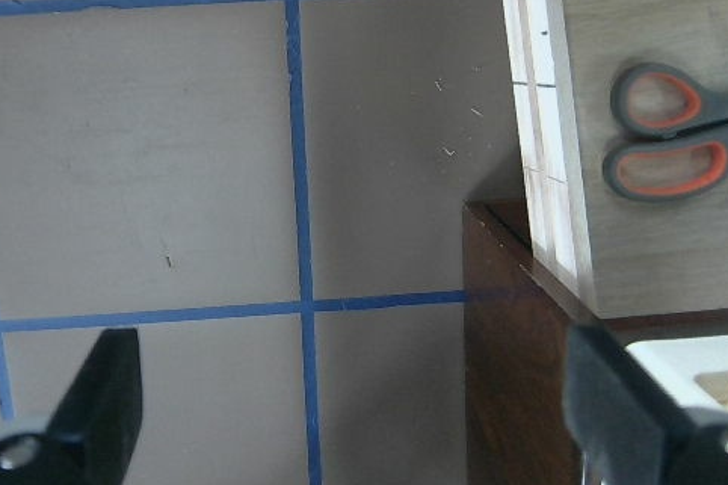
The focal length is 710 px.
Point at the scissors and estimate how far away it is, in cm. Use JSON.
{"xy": [704, 127], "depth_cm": 39.5}
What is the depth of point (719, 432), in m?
0.097
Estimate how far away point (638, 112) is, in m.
0.393
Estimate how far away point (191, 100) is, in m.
0.501
